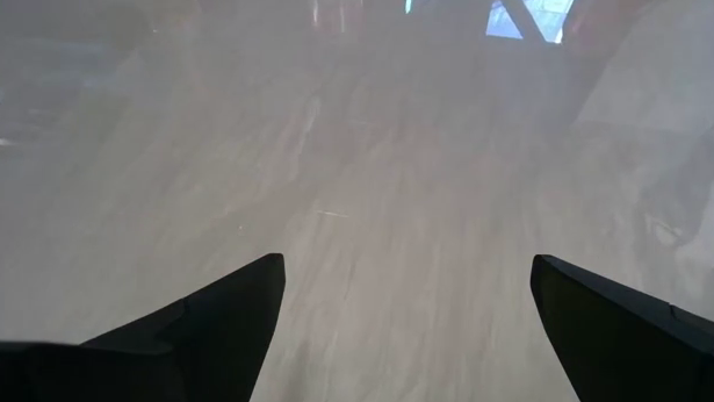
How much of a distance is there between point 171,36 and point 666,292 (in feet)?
1.006

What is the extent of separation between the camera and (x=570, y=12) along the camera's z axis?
0.282 metres

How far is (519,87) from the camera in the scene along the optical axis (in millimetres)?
225

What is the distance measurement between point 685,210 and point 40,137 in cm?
32.0

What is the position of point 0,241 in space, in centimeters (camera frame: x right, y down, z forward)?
(-14.9, 1.7, 15.7)

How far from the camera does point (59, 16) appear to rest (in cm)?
26.5

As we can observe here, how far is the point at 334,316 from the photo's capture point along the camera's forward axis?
5.50 inches

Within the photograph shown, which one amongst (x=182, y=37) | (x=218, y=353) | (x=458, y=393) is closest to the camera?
(x=218, y=353)

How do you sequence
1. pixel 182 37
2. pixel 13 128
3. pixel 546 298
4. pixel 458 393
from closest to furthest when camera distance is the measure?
1. pixel 546 298
2. pixel 458 393
3. pixel 13 128
4. pixel 182 37

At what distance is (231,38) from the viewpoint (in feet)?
0.824

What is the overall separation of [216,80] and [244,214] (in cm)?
10.2

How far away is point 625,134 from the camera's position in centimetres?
20.2

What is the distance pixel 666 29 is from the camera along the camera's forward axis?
268 mm

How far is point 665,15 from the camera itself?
0.922 ft

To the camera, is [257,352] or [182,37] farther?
[182,37]

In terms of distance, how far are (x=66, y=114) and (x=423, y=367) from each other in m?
0.222

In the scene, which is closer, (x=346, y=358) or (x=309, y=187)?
(x=346, y=358)

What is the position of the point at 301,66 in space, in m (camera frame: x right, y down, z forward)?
(-0.034, -0.083, 0.234)

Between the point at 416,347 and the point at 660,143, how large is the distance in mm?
177

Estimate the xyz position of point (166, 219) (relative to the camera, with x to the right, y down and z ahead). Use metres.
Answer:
(-0.084, 0.008, 0.165)

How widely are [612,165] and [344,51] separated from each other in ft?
0.552

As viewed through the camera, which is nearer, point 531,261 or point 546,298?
point 546,298

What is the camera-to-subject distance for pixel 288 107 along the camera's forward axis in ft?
0.689
